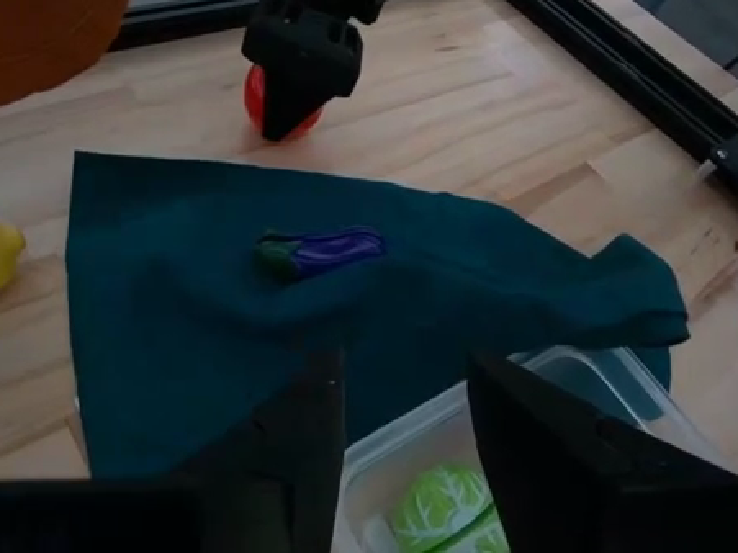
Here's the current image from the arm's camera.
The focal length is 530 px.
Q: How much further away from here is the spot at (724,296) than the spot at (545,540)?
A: about 32.5 centimeters
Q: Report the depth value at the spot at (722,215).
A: about 45.6 centimeters
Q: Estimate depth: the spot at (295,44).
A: about 24.1 centimeters
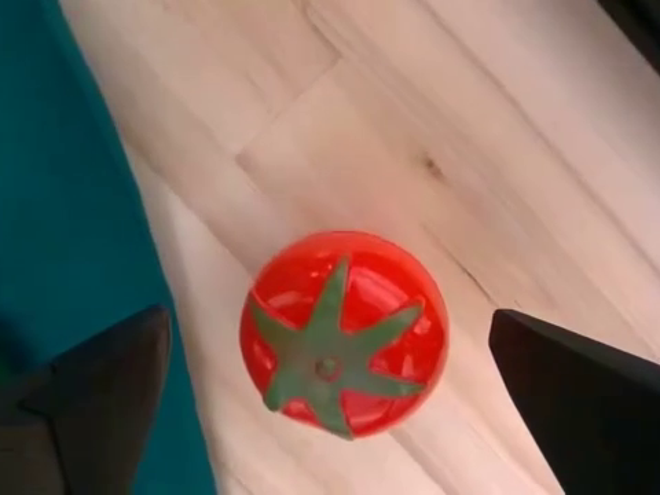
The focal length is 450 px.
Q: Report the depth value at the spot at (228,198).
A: about 14.9 centimeters
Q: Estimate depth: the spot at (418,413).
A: about 15.9 centimeters
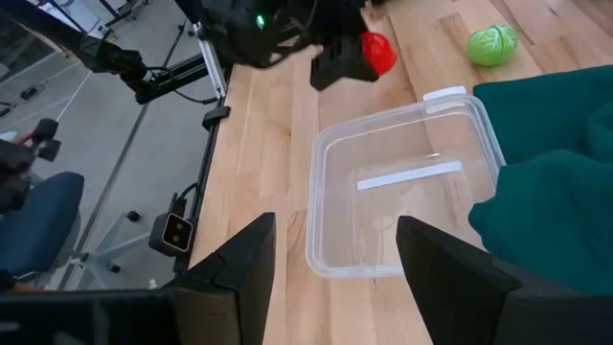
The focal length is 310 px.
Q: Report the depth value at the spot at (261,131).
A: about 51.1 centimeters
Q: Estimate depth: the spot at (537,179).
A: about 19.6 centimeters
